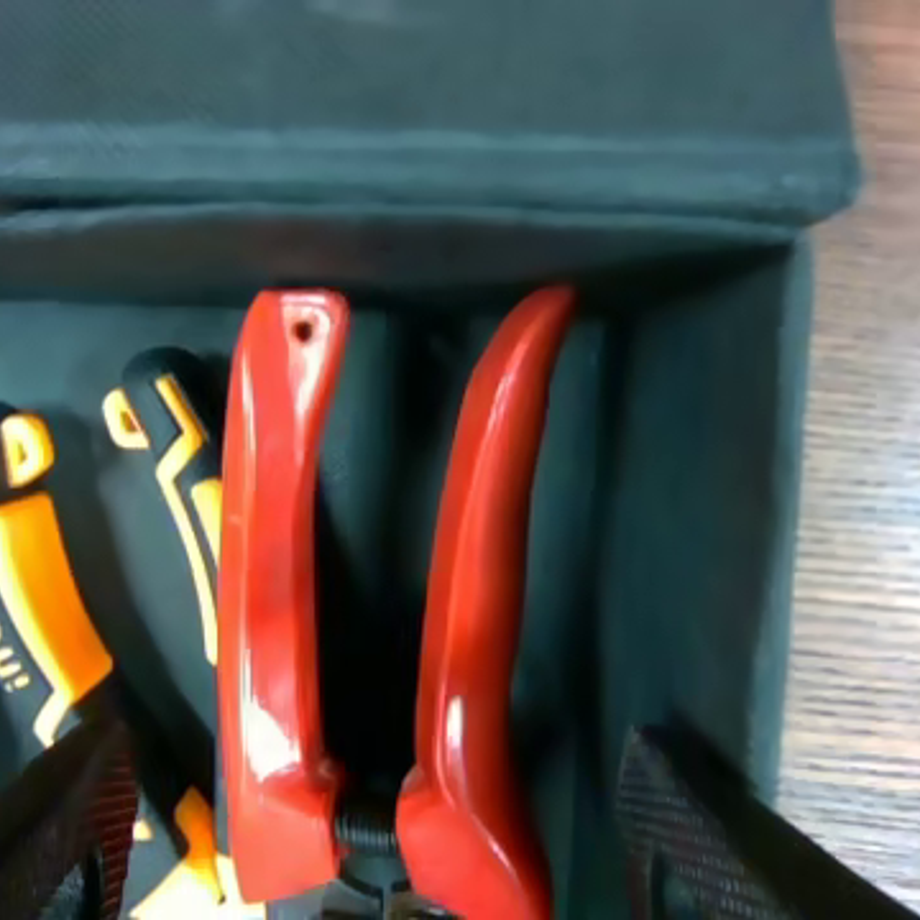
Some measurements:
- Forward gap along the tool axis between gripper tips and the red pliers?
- 0.6 centimetres
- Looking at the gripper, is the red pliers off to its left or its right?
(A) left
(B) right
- B
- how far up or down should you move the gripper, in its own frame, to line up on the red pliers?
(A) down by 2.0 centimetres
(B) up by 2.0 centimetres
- A
